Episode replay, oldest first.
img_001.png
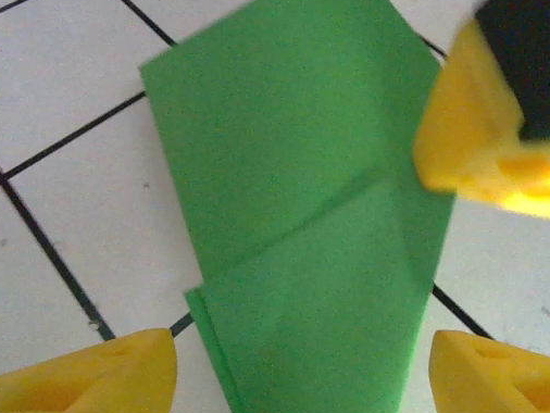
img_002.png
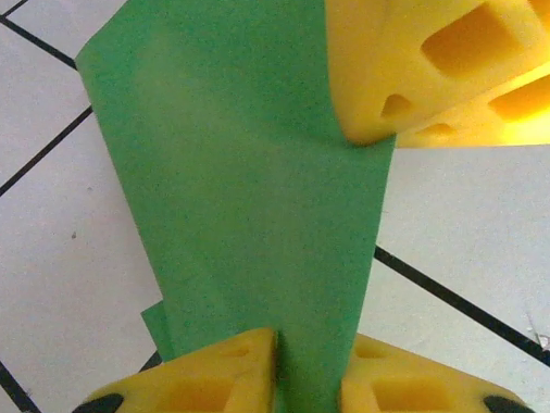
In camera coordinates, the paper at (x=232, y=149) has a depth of 12cm.
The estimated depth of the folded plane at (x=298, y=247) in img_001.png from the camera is 14cm.
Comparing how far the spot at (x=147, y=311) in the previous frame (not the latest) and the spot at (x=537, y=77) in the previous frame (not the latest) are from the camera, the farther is the spot at (x=147, y=311) in the previous frame (not the latest).
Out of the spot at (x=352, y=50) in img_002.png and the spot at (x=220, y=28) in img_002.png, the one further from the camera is the spot at (x=220, y=28) in img_002.png.
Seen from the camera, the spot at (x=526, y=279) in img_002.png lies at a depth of 12cm.
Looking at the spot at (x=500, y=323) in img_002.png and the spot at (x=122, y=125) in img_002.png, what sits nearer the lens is the spot at (x=500, y=323) in img_002.png.
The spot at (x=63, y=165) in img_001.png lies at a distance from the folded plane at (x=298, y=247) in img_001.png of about 12cm.
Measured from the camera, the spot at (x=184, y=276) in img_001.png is 17cm away.
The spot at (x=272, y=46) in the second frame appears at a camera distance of 13cm.
